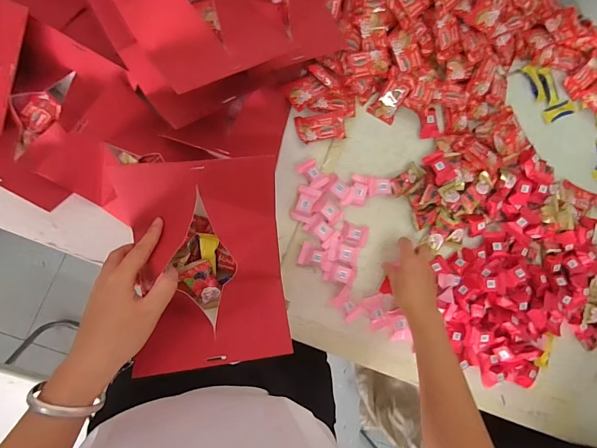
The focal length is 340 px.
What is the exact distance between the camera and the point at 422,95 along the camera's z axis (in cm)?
55.1

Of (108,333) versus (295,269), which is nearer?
(108,333)

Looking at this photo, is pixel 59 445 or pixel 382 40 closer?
pixel 59 445

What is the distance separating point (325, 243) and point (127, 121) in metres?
0.34

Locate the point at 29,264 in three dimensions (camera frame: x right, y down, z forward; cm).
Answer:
(-89.0, 13.5, 111.0)

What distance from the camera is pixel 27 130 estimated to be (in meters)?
0.44

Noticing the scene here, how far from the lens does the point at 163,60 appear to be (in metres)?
0.40

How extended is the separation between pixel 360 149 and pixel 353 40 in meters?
0.17

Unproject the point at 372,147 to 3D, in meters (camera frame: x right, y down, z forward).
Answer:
(0.125, -0.128, 0.563)

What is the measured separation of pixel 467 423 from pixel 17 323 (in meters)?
1.34

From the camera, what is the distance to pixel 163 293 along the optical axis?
0.31 meters

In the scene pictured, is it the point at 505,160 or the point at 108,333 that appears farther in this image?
the point at 505,160

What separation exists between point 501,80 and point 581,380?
0.57 meters

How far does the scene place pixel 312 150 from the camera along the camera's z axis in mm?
543

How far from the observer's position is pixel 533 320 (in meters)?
0.57

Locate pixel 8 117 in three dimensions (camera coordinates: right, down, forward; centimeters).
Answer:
(-36.5, -13.5, 42.3)

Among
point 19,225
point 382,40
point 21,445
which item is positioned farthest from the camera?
point 382,40

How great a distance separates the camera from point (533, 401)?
0.60 meters

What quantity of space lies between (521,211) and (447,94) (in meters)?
0.24

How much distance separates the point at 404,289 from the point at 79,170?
1.548 feet

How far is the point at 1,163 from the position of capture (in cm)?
42.8

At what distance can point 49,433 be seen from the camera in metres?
0.26

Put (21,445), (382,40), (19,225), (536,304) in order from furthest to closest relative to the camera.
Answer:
(536,304) → (382,40) → (19,225) → (21,445)
